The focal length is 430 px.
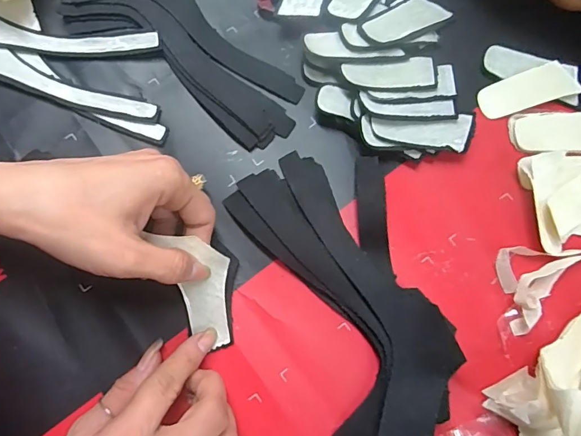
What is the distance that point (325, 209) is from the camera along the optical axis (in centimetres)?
28.1

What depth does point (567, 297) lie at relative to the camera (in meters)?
0.287

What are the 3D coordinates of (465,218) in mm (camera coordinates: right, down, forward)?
(119, 1, 297)

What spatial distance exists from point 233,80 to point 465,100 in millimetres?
165

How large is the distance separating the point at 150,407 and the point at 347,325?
0.127m

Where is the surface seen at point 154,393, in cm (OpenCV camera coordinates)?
(-7.4, 9.5, 22.9)

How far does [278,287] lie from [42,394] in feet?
0.526

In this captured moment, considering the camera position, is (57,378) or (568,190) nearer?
(57,378)

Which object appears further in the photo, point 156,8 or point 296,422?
point 156,8

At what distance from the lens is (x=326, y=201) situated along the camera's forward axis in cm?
28.3

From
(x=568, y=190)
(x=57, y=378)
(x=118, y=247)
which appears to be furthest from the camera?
(x=568, y=190)

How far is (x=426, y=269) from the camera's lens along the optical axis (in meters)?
0.286

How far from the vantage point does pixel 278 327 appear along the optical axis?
0.279 meters

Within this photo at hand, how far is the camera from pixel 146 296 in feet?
0.919

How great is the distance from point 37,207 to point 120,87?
0.468 feet

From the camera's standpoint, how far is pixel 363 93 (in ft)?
0.954

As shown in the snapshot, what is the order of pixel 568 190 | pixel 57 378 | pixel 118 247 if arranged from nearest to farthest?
pixel 118 247 → pixel 57 378 → pixel 568 190

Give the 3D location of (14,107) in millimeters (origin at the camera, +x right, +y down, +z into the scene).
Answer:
(-201, -81, 304)

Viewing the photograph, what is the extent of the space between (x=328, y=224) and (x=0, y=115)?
0.251 metres

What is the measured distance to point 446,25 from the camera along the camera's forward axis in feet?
1.061

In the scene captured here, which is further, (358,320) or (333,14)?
(333,14)

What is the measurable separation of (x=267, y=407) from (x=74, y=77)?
0.267 meters

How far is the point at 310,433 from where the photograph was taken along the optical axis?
26.5cm
